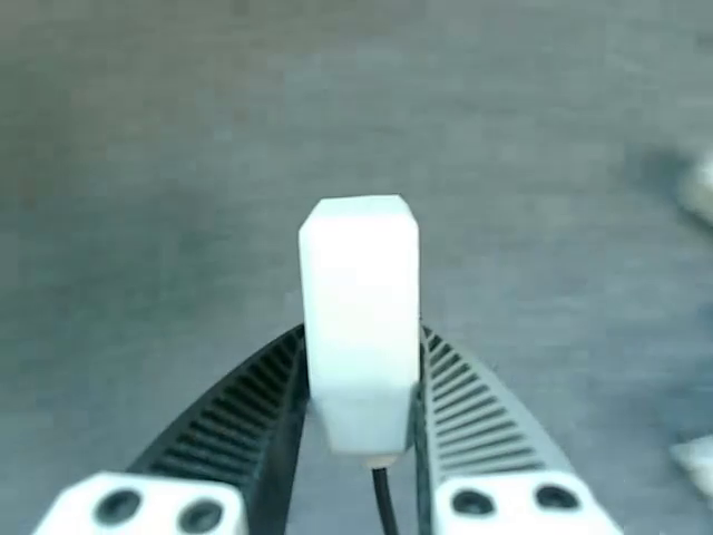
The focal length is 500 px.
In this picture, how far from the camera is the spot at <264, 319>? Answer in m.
0.245

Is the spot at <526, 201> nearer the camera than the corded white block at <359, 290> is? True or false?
False.

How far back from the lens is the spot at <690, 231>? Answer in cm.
21.4

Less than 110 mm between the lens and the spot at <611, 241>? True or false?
False.

